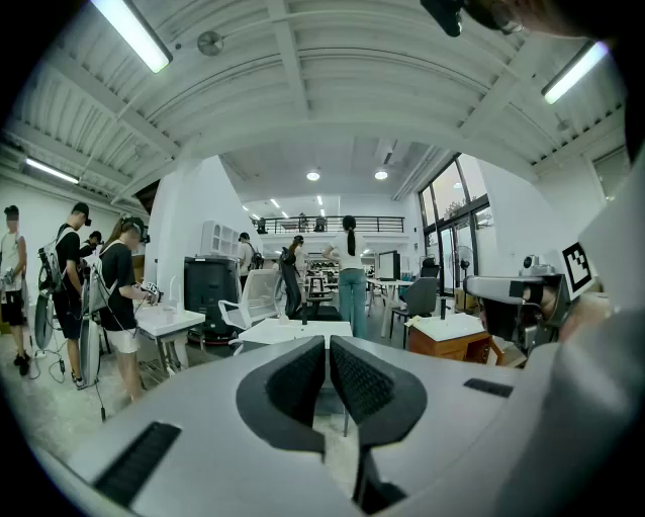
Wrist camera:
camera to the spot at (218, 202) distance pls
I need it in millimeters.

3100

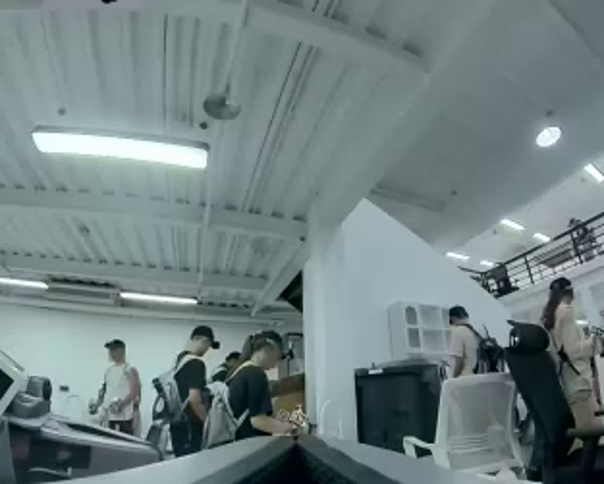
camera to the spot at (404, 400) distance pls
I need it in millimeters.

1733

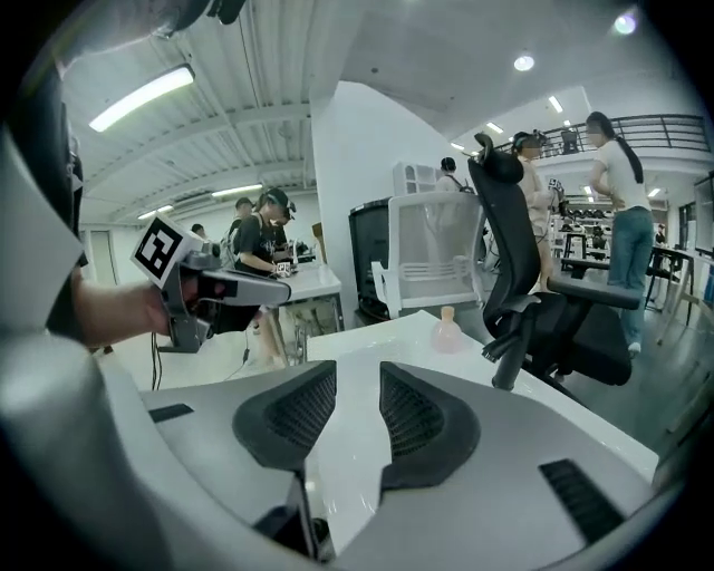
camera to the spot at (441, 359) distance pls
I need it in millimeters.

356

